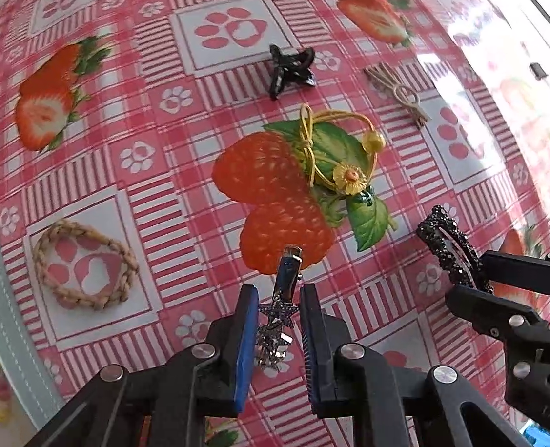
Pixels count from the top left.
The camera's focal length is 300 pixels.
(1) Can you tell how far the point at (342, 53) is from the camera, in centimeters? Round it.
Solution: 18 centimeters.
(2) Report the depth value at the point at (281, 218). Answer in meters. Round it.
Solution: 0.15 meters.
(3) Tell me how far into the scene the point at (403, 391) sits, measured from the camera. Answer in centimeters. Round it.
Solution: 6 centimeters.
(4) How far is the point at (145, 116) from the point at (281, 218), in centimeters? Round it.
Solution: 10 centimeters.
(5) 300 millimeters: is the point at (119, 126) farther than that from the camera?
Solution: No.
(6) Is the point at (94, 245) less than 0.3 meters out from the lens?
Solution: Yes.
